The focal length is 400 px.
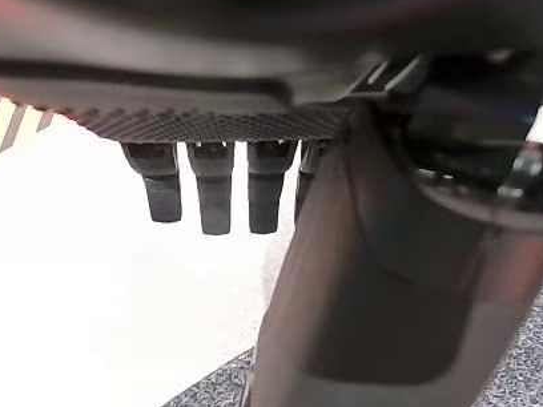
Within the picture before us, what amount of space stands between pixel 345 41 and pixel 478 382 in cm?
5.6

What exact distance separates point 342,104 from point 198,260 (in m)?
0.48

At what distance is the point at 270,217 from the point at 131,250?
0.40 m

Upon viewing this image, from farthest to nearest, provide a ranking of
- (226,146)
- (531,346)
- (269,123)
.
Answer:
(531,346) > (226,146) > (269,123)

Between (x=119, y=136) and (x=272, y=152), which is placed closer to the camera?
(x=119, y=136)

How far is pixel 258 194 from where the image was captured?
175mm

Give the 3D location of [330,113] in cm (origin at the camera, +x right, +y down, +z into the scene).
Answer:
(1.1, -1.7, 8.2)

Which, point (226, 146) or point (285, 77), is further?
point (226, 146)

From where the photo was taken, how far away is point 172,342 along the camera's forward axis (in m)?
0.51

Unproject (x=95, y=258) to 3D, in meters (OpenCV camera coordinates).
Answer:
(-0.241, 0.075, 0.535)

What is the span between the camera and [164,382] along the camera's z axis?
0.50 metres

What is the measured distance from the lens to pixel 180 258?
532 mm

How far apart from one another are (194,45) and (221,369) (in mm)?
503

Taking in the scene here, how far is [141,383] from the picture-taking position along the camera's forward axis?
49.5 cm

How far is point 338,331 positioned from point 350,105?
0.04 m

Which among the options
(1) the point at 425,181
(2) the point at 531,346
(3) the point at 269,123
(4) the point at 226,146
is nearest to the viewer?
(1) the point at 425,181

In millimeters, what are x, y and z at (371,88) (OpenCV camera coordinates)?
(15, -17, 63)

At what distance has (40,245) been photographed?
542 millimetres

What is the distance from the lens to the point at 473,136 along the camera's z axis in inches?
2.24

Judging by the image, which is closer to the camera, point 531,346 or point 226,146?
point 226,146

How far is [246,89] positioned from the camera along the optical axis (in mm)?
64

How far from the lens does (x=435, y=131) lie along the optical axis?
5.8 cm

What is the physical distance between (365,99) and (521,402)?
1.814 feet
